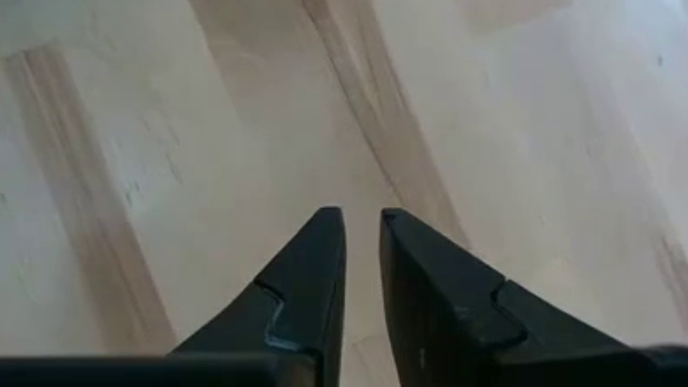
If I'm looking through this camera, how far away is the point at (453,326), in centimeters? 7.4 centimeters
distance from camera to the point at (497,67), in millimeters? 206 millimeters
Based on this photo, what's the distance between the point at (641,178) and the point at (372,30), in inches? 4.5 inches
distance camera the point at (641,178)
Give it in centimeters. 21.5 centimeters
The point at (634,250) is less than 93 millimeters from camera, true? No
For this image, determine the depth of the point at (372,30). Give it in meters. 0.197 meters
